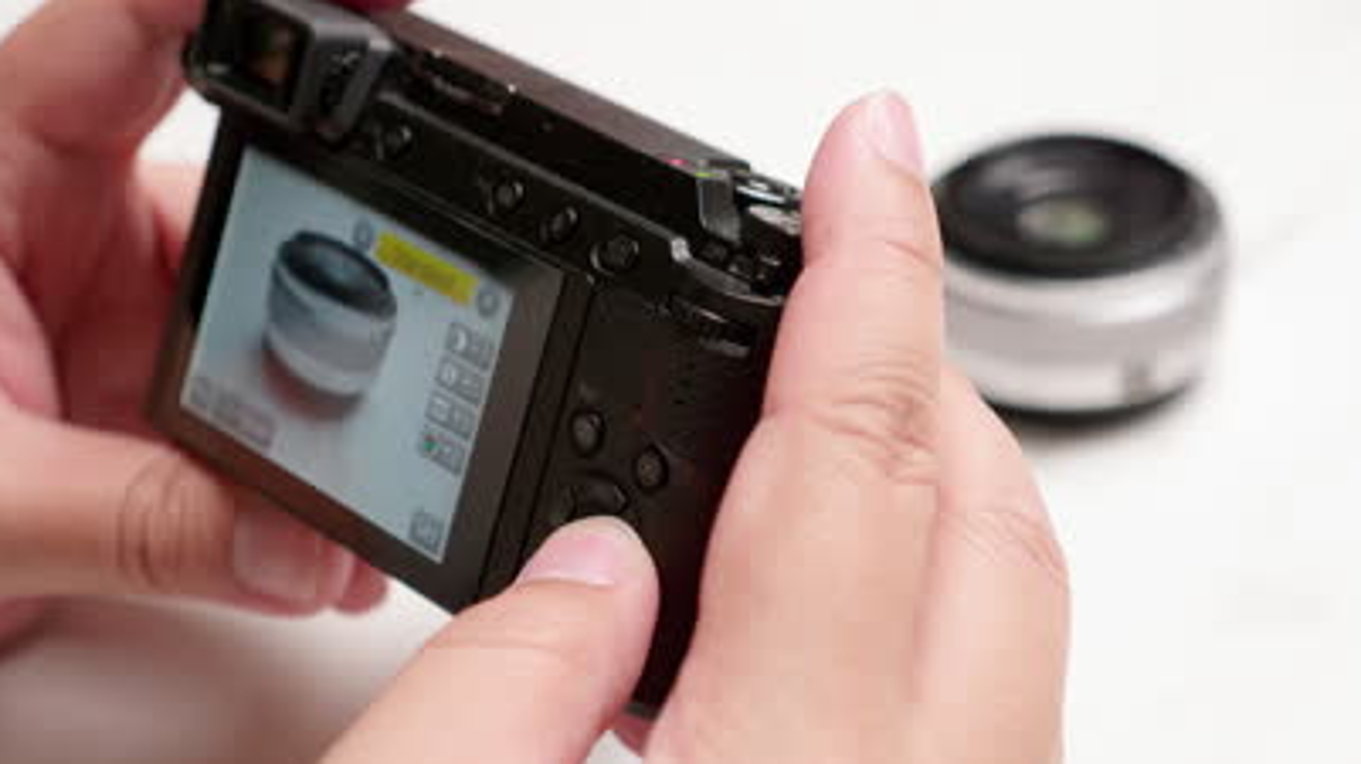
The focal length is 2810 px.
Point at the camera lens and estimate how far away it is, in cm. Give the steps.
Pixel: (1080, 273)
Opposite edges: (941, 178), (1203, 361)
Size in pixels = √((1203 - 941)² + (361 - 178)²) = 320 px
Actual size ≈ 6.4 cm
Depth = focal length × actual size / size in pixels = 2810 × 6.4 / 320 = 56.2 cm
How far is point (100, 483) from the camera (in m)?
0.48
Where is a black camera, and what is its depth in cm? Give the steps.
Pixel: (466, 300)
Opposite edges: (188, 76), (724, 477)
Size in pixels = √((724 - 188)² + (477 - 76)²) = 669 px
Actual size ≈ 10.7 cm
Depth = focal length × actual size / size in pixels = 2810 × 10.7 / 669 = 44.9 cm
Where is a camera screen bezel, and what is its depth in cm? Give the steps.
Pixel: (497, 412)
Opposite edges: (218, 130), (490, 548)
Size in pixels = √((490 - 218)² + (548 - 130)²) = 499 px
Actual size ≈ 8.0 cm
Depth = focal length × actual size / size in pixels = 2810 × 8.0 / 499 = 45.1 cm
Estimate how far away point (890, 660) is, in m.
0.40
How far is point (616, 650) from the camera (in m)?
0.41
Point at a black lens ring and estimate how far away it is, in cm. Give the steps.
Pixel: (1087, 181)
Opposite edges: (938, 208), (1213, 205)
Size in pixels = √((1213 - 938)² + (208 - 205)²) = 275 px
Actual size ≈ 5.7 cm
Depth = focal length × actual size / size in pixels = 2810 × 5.7 / 275 = 58.2 cm
